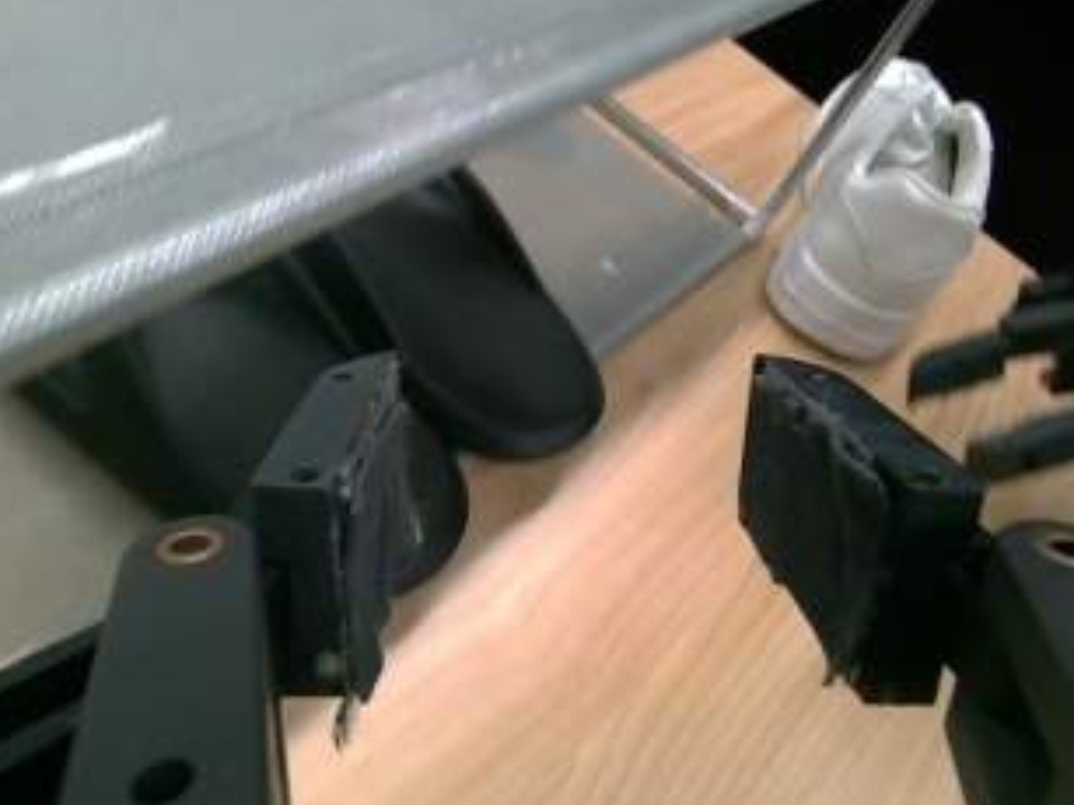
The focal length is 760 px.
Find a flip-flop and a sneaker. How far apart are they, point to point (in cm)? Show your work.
Flip-flop: pixel (421, 274), depth ≈ 34.0 cm
Sneaker: pixel (883, 236), depth ≈ 37.3 cm
Gap across the image ≈ 22.6 cm
Depth gap = 37.3 - 34.0 = 3.3 cm
Distance = sqrt(gap across the image^2 + depth gap^2) = sqrt(22.6^2 + 3.3^2) = 22.8 cm
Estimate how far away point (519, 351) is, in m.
0.329
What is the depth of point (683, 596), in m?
0.326
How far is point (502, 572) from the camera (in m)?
0.311
